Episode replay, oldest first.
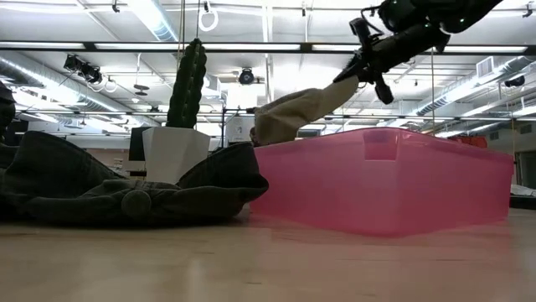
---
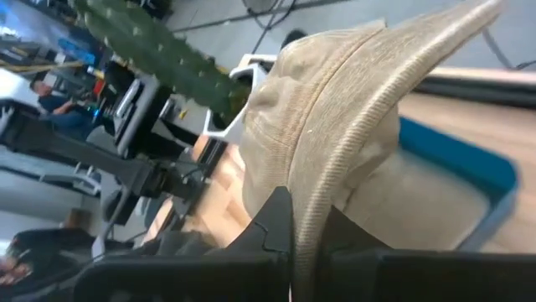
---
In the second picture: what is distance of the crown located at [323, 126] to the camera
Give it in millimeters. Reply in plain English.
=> Relative to the camera, the crown located at [323, 126] sits at a depth of 91 mm.
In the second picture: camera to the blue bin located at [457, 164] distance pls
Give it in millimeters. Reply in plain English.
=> Measured from the camera, the blue bin located at [457, 164] is 258 mm away.
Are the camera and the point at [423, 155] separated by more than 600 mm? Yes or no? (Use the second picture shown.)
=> No.
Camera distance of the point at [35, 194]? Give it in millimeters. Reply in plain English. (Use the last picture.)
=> The distance from the camera to the point at [35, 194] is 4259 mm.
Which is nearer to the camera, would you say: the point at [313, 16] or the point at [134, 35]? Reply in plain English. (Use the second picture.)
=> When the point at [313, 16] and the point at [134, 35] are compared by distance to the camera, the closer is the point at [134, 35].
